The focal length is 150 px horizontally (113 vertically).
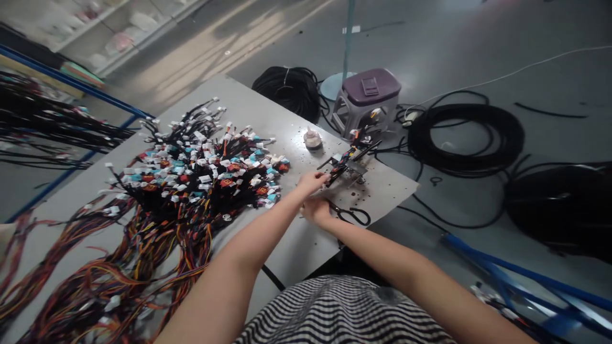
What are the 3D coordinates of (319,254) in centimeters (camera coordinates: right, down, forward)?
(6.6, 34.5, 48.3)

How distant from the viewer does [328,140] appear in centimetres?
58.8

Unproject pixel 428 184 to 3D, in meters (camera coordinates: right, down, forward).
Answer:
(0.985, 0.112, 1.149)

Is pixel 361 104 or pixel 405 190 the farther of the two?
pixel 361 104

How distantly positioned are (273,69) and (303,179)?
1.706 m

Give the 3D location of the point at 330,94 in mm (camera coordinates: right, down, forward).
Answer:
(313, -1040, 1503)

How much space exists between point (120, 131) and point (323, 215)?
6.155ft

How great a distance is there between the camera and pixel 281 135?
643mm

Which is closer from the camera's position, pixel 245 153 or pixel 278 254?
pixel 278 254

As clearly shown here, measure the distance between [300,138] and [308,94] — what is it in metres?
0.960

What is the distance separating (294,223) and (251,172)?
283mm

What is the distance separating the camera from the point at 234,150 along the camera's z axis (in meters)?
0.570

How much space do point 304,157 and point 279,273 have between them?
1.759 feet

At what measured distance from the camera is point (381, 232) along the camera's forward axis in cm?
107.0

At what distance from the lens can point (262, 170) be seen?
559 millimetres

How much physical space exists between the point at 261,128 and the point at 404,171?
1133 mm

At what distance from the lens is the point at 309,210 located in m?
0.445

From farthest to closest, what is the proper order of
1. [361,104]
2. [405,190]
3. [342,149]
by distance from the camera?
[361,104]
[342,149]
[405,190]

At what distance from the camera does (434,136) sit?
1186 millimetres

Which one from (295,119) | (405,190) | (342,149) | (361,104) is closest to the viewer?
(405,190)

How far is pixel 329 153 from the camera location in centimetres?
57.0

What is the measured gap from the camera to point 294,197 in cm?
35.6
